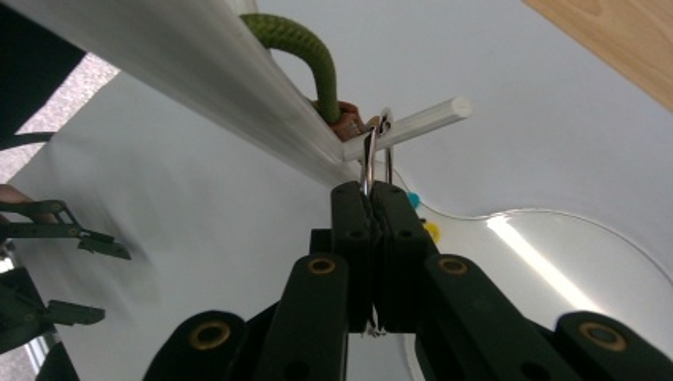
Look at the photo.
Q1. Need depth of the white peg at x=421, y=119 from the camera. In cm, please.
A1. 10.9 cm

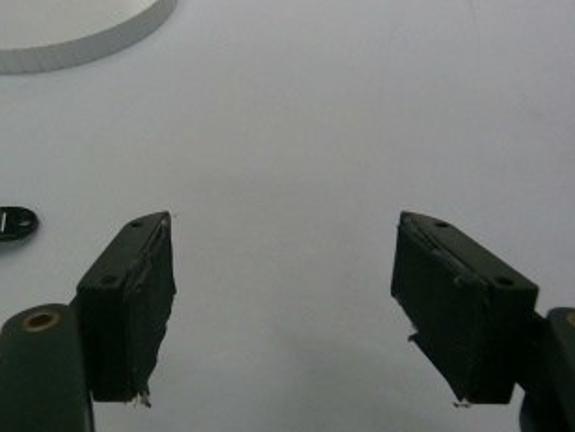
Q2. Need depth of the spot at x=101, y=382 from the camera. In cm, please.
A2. 6.6 cm

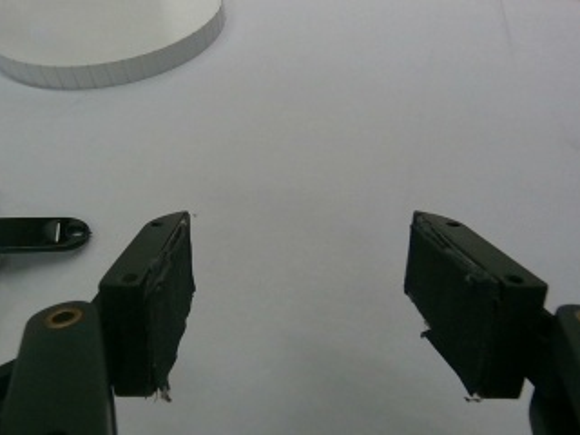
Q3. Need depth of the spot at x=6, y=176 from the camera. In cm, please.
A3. 19.0 cm

